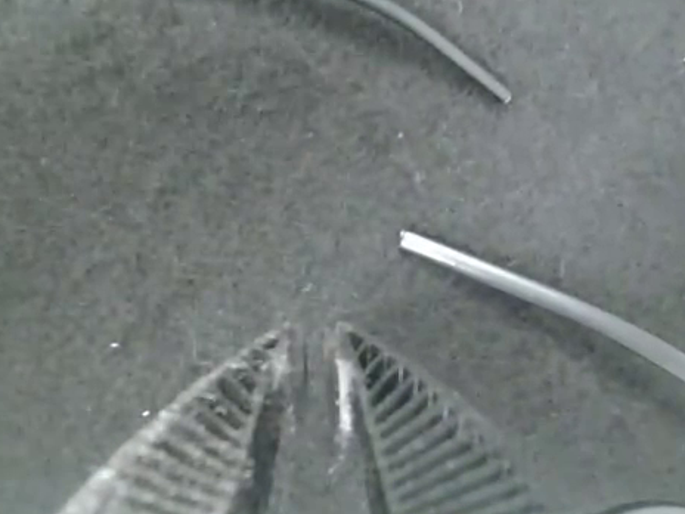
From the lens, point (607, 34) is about 0.138 m away.
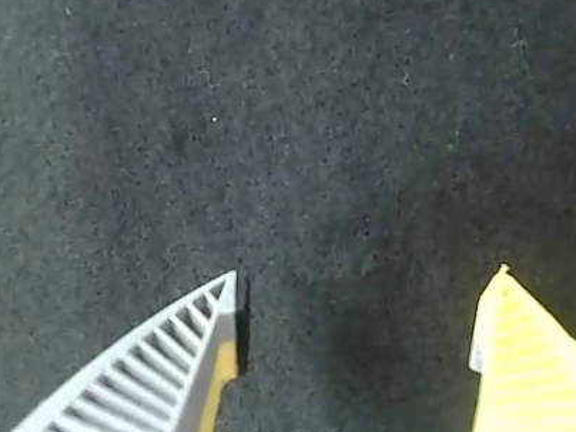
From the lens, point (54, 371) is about 0.152 m away.
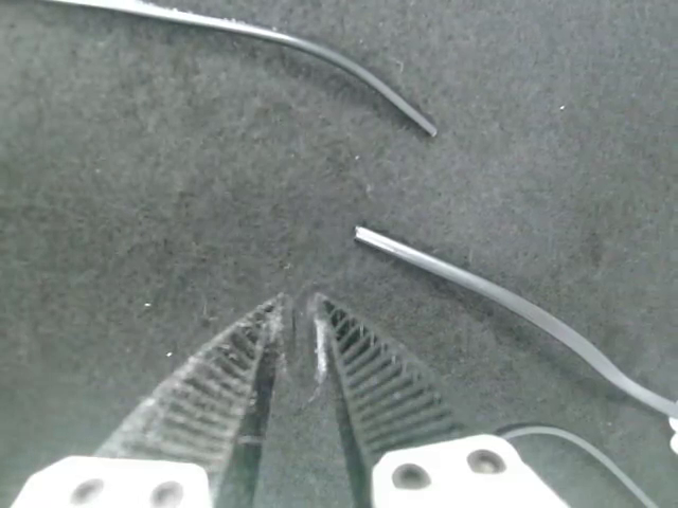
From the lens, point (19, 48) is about 0.129 m away.
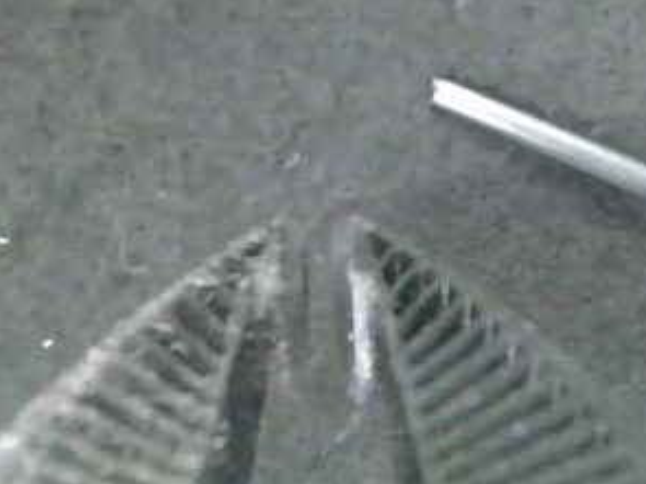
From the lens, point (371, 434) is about 0.149 m away.
